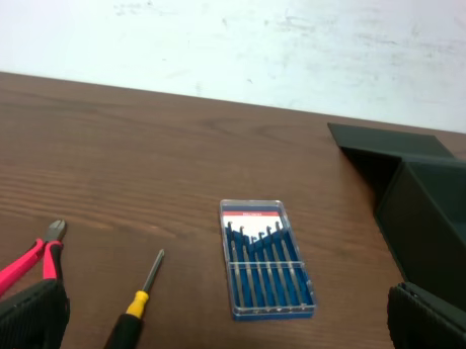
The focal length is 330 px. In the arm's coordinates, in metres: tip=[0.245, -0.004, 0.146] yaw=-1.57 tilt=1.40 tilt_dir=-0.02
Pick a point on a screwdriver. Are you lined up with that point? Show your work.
Screwdriver: at (124, 335)
Going straight down, the gripper lands: below the image
Error right in the image: about -0.054 m
Error up in the image: about 0.064 m
Image right, in the arm's axes = (cos(yaw), sin(yaw)) = (cos(-1.57), sin(-1.57)) = (0.001, -1.000)
Image up, in the arm's axes = (-sin(yaw), cos(yaw)) = (1.000, 0.001)
Move = error right * image right + error up * image up = -0.054 * (0.001, -1.000) + 0.064 * (1.000, 0.001) = (0.064, 0.054) m
Goal = tip + move = (0.245, -0.004) + (0.064, 0.054) = (0.309, 0.050) m
Length of the move = sqrt(0.064^2 + 0.054^2) = 0.084 m
Lined up (within 0.02 m)? 0.084 >= 0.02, so no
